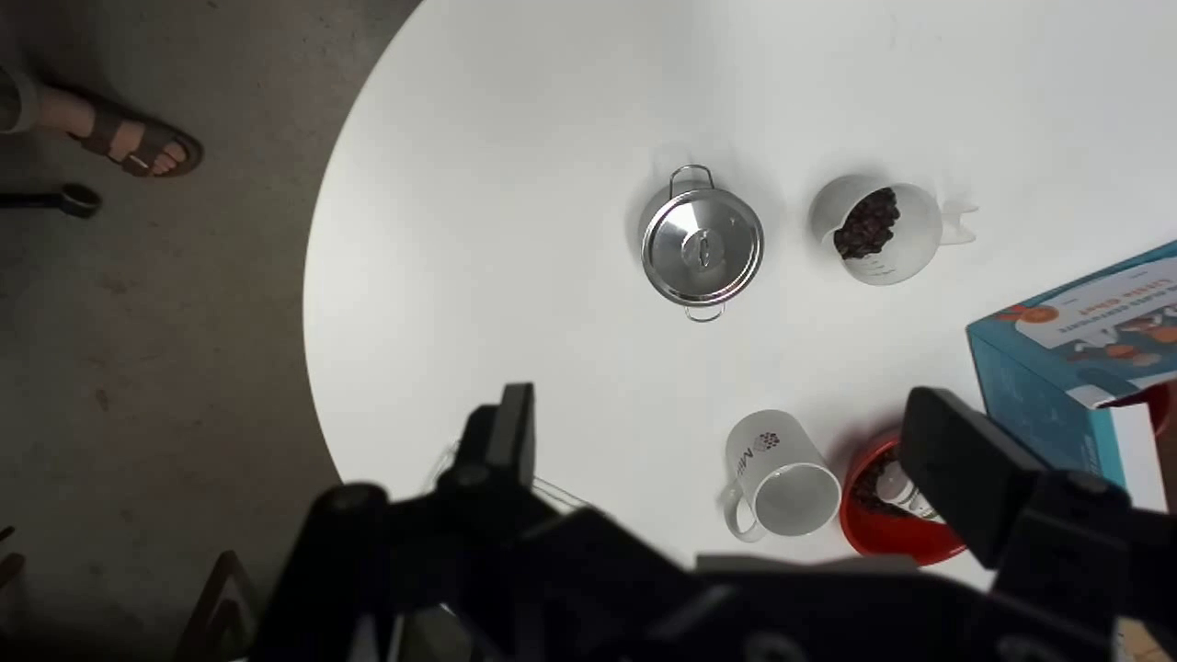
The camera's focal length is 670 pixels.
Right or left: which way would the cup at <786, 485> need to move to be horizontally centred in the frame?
Left.
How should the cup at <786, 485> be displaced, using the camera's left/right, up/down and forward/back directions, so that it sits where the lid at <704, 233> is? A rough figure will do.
Left 4 inches / up 9 inches / back 5 inches.
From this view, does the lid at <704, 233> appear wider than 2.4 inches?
Yep.
